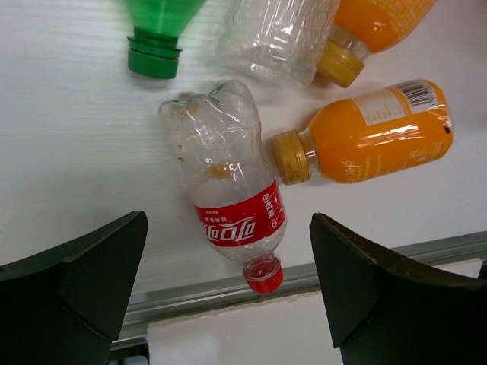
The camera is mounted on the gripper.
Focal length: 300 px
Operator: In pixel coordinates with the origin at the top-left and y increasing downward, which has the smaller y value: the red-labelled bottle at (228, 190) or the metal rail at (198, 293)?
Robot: the red-labelled bottle
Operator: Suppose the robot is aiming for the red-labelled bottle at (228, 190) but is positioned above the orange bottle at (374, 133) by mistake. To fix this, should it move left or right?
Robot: left
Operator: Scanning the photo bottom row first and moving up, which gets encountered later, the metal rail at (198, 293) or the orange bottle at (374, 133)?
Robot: the orange bottle
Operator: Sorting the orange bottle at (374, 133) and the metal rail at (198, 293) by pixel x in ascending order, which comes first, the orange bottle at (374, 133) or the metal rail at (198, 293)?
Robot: the metal rail
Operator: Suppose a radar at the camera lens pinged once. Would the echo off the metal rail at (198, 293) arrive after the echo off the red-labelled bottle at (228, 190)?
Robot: yes
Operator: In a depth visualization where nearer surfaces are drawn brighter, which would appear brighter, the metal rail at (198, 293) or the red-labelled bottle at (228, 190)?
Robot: the red-labelled bottle
